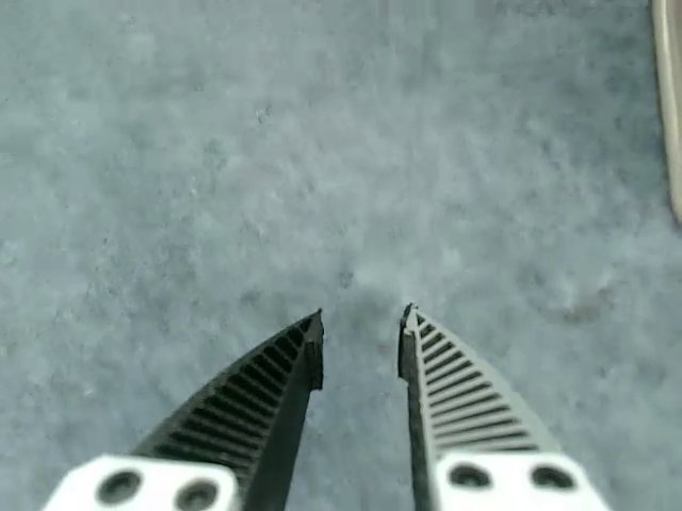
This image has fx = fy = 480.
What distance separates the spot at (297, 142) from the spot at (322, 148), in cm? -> 1.0 centimeters
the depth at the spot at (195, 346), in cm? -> 15.4 centimeters
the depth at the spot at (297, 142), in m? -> 0.168 meters
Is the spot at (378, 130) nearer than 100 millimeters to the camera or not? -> no
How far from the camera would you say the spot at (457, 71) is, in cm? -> 16.3 centimeters
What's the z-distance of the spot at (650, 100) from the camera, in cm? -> 15.1 centimeters
